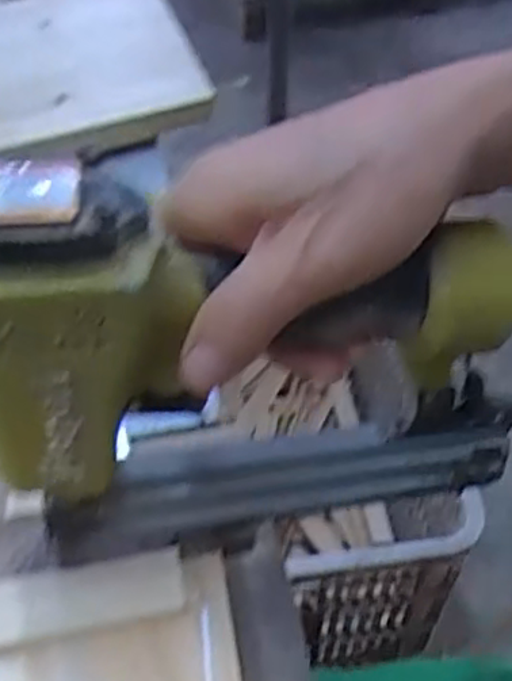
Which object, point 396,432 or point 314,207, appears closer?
point 314,207

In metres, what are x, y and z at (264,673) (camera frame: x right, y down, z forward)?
(0.004, 0.135, 0.324)

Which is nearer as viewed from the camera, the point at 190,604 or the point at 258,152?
the point at 258,152

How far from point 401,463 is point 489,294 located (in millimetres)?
96

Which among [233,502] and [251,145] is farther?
[233,502]

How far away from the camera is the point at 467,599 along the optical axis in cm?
104.1

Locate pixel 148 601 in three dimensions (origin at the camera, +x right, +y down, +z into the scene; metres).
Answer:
(-0.044, 0.108, 0.332)

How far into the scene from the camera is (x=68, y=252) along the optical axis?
231mm

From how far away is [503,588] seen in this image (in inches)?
41.27

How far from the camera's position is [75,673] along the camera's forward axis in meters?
0.318

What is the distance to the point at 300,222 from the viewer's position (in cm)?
25.0

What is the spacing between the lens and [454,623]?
102.2 cm

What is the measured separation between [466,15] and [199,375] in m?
2.024

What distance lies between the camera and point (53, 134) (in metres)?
0.547

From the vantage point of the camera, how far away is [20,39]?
0.605m

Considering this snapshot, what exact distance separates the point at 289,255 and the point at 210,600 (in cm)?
16.5

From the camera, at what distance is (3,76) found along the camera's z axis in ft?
1.897

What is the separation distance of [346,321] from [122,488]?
4.32 inches

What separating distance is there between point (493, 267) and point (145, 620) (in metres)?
0.192

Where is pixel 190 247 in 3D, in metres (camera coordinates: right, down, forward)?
(-0.021, -0.030, 0.271)

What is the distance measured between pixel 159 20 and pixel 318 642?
0.648 metres
